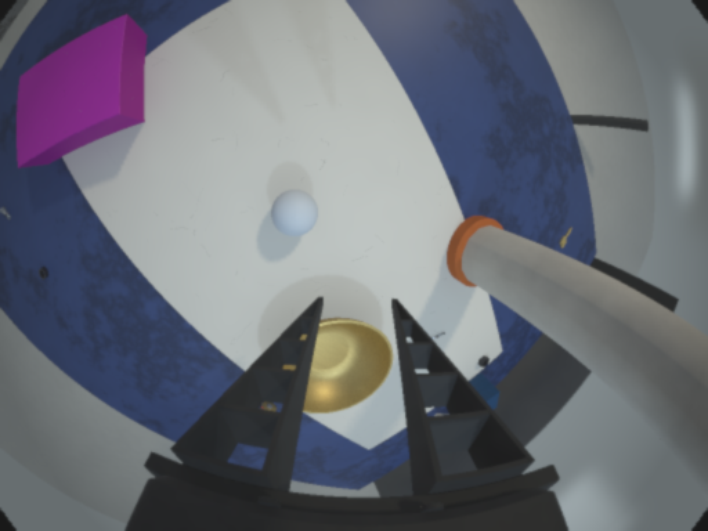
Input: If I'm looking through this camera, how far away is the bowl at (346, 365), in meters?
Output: 0.314 m
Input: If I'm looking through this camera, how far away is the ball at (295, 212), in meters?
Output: 0.197 m
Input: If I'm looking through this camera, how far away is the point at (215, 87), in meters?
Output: 0.171 m
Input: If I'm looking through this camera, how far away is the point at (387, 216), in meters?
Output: 0.266 m
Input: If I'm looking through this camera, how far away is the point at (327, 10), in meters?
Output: 0.169 m
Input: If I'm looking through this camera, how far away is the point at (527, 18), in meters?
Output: 0.787 m
